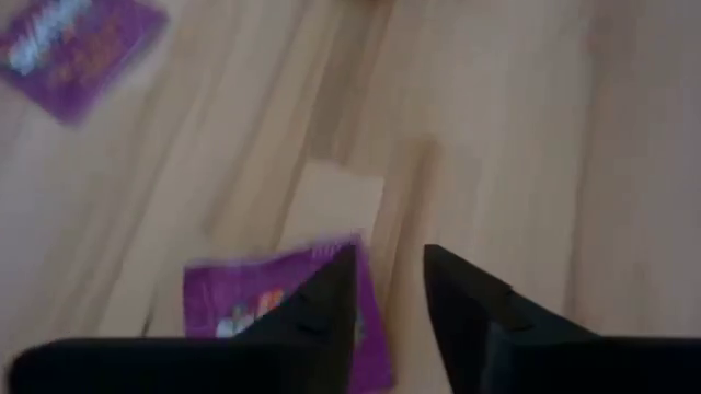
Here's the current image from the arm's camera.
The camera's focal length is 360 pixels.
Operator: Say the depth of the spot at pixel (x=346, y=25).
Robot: 0.202 m
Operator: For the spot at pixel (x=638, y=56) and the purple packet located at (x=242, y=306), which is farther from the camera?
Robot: the spot at pixel (x=638, y=56)
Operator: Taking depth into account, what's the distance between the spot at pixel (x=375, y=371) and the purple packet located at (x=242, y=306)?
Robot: 0.065 m
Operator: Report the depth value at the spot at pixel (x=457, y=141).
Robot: 0.183 m
